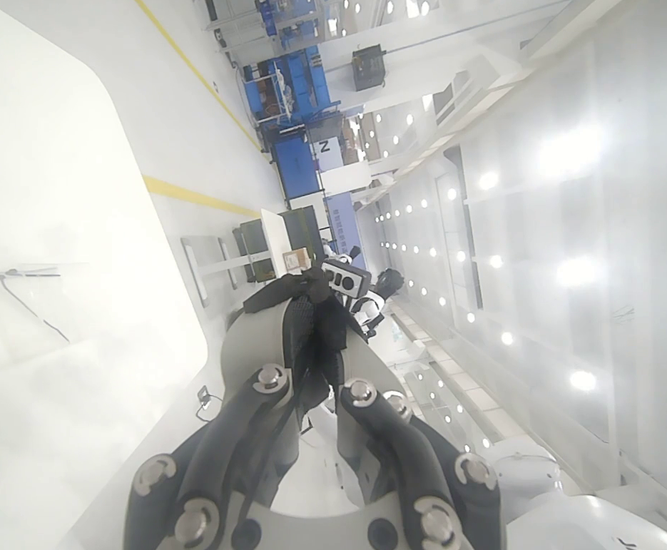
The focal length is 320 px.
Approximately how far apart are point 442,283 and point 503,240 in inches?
71.38

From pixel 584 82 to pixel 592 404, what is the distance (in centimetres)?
390.8

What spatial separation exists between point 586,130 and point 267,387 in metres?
5.026

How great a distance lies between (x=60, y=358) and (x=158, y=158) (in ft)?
6.971

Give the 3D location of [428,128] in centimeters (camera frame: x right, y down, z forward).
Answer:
(176.7, -268.5, 643.2)

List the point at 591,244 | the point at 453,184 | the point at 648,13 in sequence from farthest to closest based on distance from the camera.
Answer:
the point at 453,184 → the point at 591,244 → the point at 648,13

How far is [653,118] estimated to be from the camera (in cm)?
330.0

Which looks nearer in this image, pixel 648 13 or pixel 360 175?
pixel 648 13

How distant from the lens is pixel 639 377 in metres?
3.603

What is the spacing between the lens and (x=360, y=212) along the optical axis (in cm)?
668.9

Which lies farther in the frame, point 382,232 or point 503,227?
point 382,232

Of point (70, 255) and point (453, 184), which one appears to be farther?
point (453, 184)

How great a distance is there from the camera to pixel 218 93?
12.987 feet

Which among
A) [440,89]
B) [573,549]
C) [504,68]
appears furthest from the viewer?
[440,89]

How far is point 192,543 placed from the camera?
5.3 cm

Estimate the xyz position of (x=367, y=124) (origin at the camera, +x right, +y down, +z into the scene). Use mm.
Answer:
(650, -2892, 6685)

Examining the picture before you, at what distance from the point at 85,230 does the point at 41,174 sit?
0.269ft

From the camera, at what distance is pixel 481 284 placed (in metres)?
6.038

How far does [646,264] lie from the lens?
11.253ft

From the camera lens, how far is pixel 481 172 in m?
5.632

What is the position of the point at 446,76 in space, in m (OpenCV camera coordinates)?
(1.732, -2.998, 5.373)

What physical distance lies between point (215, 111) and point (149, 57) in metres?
1.245

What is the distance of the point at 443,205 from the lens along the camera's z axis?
672.7 cm
